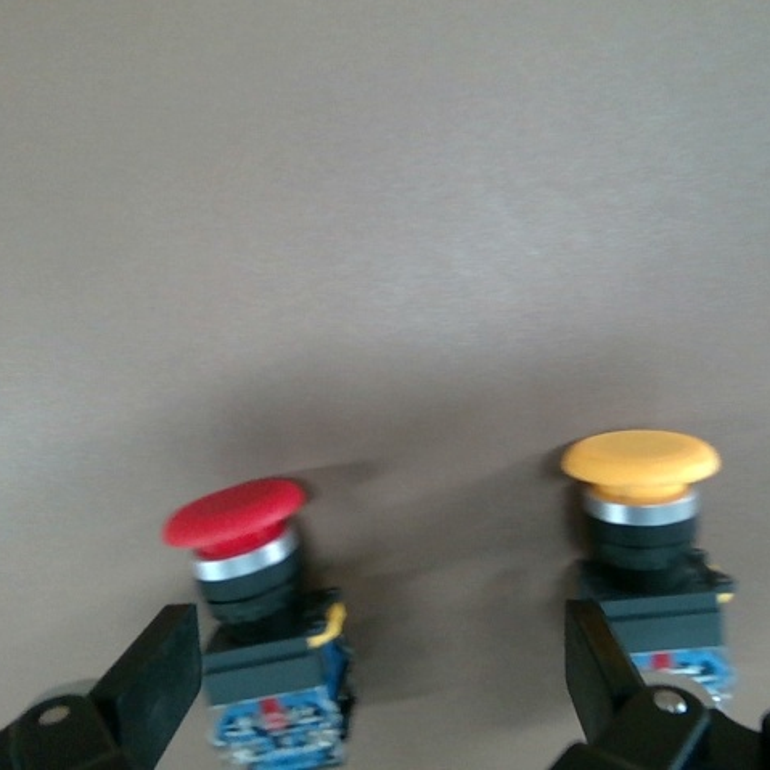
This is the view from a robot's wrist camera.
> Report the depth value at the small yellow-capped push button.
16.1 cm.
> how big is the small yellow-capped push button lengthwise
3.9 cm.
